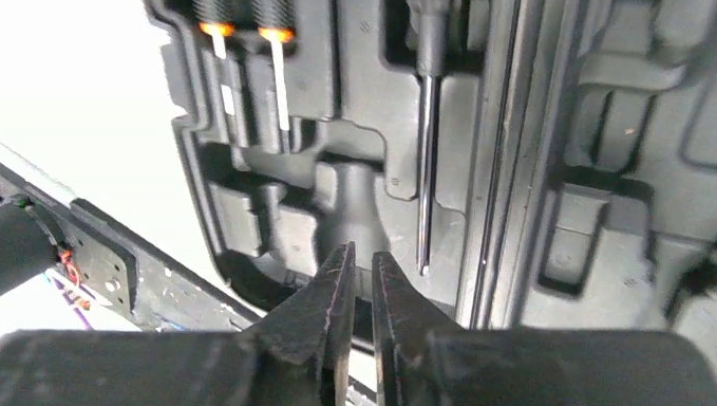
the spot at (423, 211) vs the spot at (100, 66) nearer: the spot at (423, 211)
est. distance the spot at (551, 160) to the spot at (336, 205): 4 inches
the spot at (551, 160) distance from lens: 6 inches
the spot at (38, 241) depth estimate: 14 inches
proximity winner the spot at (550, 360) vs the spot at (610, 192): the spot at (550, 360)
